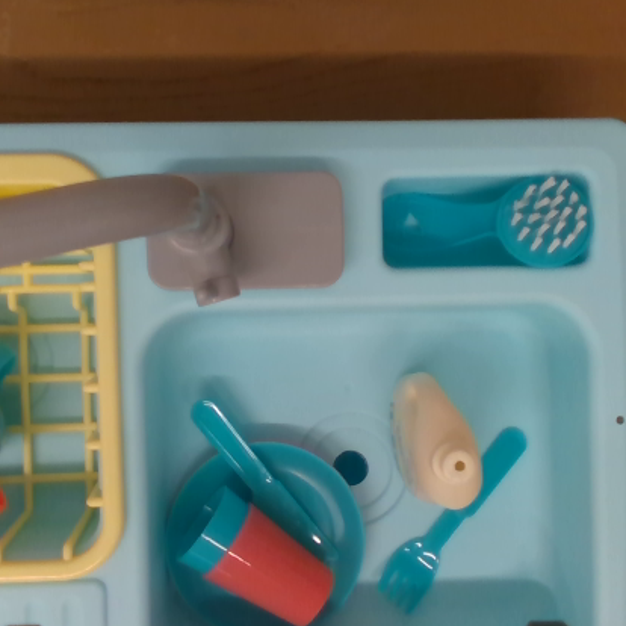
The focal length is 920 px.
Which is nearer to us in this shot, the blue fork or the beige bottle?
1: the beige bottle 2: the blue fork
1
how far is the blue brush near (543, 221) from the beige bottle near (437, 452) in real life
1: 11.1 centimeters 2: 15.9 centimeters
1
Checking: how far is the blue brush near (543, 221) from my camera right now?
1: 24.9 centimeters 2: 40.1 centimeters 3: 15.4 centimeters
2
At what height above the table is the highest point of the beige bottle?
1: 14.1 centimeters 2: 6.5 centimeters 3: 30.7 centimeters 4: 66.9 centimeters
1
